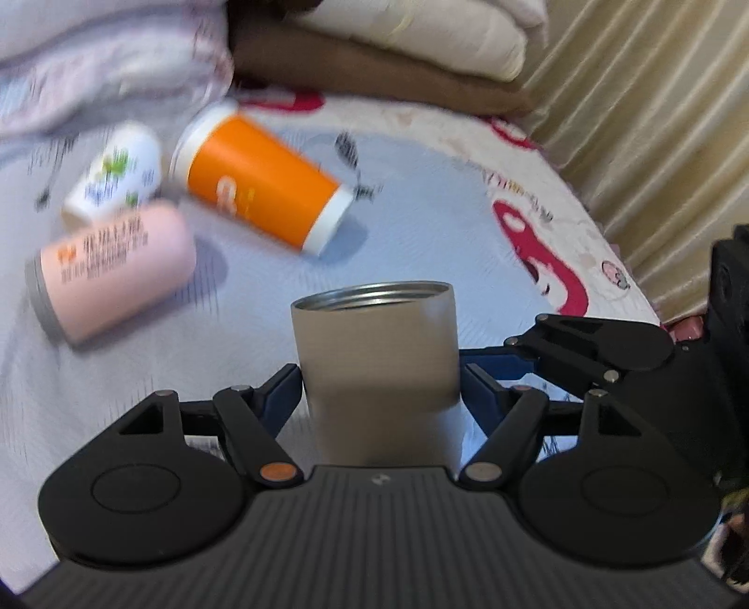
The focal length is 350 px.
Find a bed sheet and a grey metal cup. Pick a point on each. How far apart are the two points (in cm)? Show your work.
Bed sheet: pixel (422, 206), depth ≈ 38.8 cm
Grey metal cup: pixel (377, 370), depth ≈ 12.0 cm
Difference across the image ≈ 13.3 cm
Depth difference = 38.8 - 12.0 = 26.8 cm
Total distance = √(difference across the image² + depth difference²) = √(13.3² + 26.8²) = 29.9 cm
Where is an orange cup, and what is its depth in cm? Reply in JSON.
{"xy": [262, 183], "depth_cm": 23.7}
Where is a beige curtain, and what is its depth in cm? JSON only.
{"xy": [646, 117], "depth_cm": 69.5}
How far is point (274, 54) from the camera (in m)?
0.405
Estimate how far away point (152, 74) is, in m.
0.258
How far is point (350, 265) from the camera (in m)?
0.297
